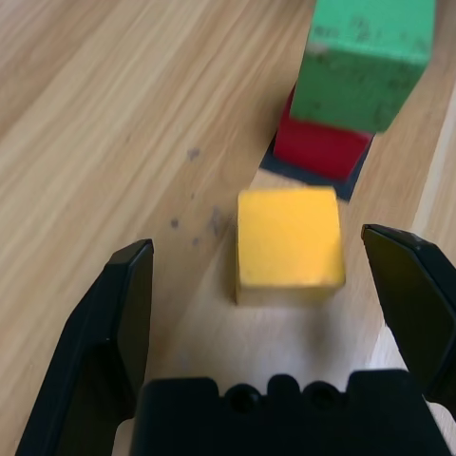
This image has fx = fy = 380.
Would a gripper starting at the left edge of the image have more or less risk of hitting the matte green cube at 368,52 than one at the right edge? Less.
With y pointing up, when moving the mouse from the matte green cube at 368,52 to the red block at 328,151, is the vertical offset negative or positive? Negative.
Imagine looking back at the camera from the far side of the scene. Would the small matte yellow cube at 290,256 be on your right or left compared to the matte green cube at 368,52? Right.
If the red block at 328,151 were pushed sideways toward the image's middle, would it go right or left? Left.
